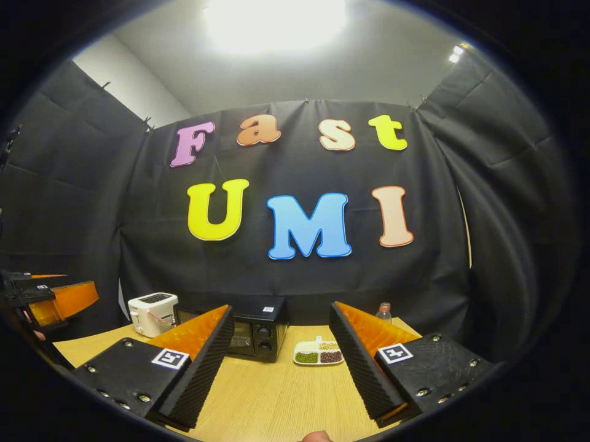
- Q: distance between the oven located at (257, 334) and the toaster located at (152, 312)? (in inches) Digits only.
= 15.3
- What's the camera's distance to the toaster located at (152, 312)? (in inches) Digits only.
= 18.5
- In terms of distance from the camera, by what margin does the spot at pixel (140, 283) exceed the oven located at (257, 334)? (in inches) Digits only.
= 12.7
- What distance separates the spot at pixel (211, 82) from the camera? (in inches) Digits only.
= 57.2
